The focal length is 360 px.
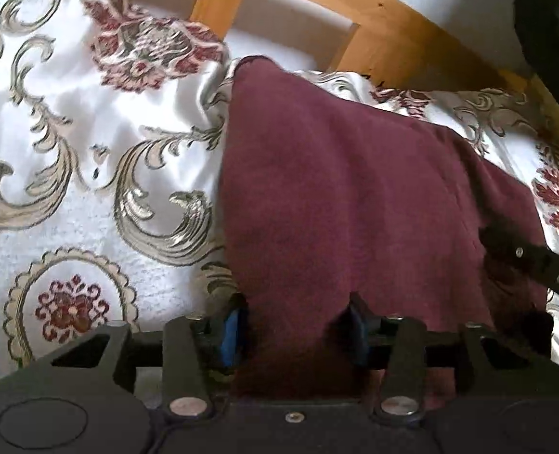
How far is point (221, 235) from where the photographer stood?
197 millimetres

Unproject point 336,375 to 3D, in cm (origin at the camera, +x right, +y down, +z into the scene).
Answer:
(2.2, 5.9, 13.4)

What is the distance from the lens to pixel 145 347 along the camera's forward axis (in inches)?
3.67

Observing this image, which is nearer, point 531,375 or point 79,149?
point 531,375

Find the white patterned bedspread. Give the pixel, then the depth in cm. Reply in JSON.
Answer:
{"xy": [50, 173], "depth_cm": 18.1}

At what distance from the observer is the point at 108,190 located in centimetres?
19.7

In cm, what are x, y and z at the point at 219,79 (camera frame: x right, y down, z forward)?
(-5.4, -12.8, 29.6)

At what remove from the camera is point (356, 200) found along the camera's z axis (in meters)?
0.18

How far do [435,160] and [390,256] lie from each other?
9.0cm

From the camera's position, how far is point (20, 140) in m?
0.18

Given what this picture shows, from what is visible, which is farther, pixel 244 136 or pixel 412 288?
pixel 244 136

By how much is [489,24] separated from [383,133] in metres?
0.47

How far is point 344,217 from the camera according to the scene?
0.17 metres

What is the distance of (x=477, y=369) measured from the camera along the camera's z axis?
0.07 metres

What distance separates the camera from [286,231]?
16.2 centimetres

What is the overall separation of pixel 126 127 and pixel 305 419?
226mm

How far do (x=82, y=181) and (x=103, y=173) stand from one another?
1.5cm

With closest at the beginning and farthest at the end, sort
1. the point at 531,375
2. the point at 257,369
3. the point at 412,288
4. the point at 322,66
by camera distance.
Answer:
the point at 531,375, the point at 257,369, the point at 412,288, the point at 322,66

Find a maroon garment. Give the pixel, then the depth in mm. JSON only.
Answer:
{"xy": [339, 183], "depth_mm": 184}
